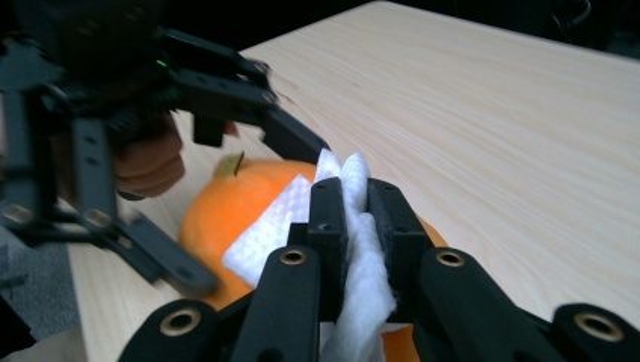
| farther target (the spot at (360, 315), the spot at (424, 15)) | spot at (424, 15) |
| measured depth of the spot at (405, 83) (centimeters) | 40.5 |
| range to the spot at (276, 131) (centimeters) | 17.6 |
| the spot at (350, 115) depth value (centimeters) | 36.8 |
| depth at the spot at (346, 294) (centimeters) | 7.6 |
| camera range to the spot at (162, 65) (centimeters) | 15.7 |
